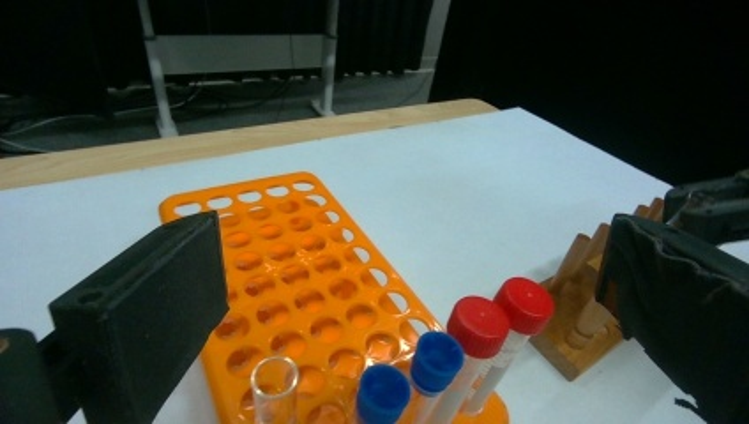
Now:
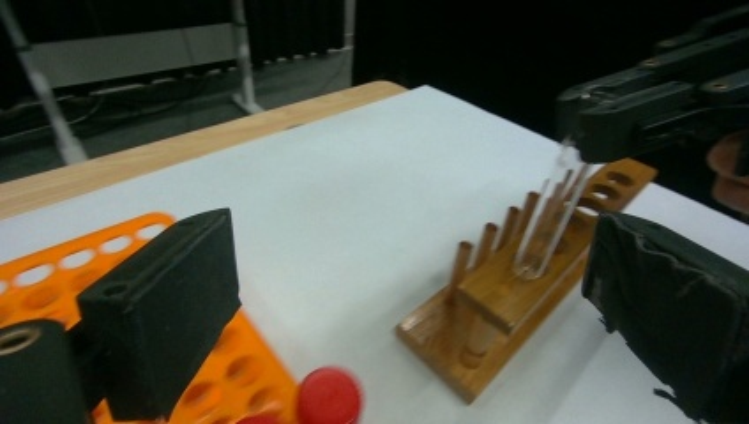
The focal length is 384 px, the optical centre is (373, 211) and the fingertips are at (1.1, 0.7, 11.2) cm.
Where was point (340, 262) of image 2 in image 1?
[447, 244]
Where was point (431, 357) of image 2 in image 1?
[537, 334]
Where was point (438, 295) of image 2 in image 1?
[544, 284]
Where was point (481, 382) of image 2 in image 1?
[585, 363]
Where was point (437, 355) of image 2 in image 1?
[542, 333]
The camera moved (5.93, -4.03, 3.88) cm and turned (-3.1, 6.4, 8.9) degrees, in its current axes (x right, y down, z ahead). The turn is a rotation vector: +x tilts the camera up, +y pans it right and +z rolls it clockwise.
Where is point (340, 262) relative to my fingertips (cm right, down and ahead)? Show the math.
Match in image 1: (447, 244)
Lens distortion: small
Corrected for the turn = (447, 244) rotated by (3.1, -6.4, -8.9) degrees = (406, 215)
Shift in x = 406 - 340 = 66 px
Pixels from centre = 406 - 373 = 33 px
Depth = (focal length × move right - pixels from centre × move ahead) / shift = (384 × 5.93 - 33 × 3.88) / 66 = (2277.12 - 128.04) / 66 = 2149.08 / 66 = 32.6 cm
Right of the camera = (x - centre x) × depth / focal length = (340 - 373) × 32.6 / 384 = -2.8 cm
Down from the camera = (y - centre y) × depth / focal length = (262 - 211) × 32.6 / 384 = 4.3 cm
From the fingertips = (right, down, depth) - fingertips = (-2.8, 4.3, 32.6) - (1.1, 0.7, 11.2) = (-3.9, 3.6, 21.4) cm
Between the fingers? no
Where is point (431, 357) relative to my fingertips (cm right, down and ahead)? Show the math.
Match in image 1: (537, 334)
Lens distortion: small
Corrected for the turn = (537, 334) rotated by (3.1, -6.4, -8.9) degrees = (501, 285)
Shift in y = 285 - 357 = -72 px
Pixels from centre = 285 - 211 = 74 px
Depth = (focal length × move down - pixels from centre × move ahead) / shift = (384 × (-4.03) - 74 × 3.88) / (-72) = (-1547.52 - 287.12) / (-72) = -1834.64 / (-72) = 25.5 cm
Right of the camera = (x - centre x) × depth / focal length = (431 - 373) × 25.5 / 384 = 3.9 cm
Down from the camera = (y - centre y) × depth / focal length = (357 - 211) × 25.5 / 384 = 9.7 cm
From the fingertips = (right, down, depth) - fingertips = (3.9, 9.7, 25.5) - (1.1, 0.7, 11.2) = (2.8, 9.0, 14.3) cm
Between the fingers? no
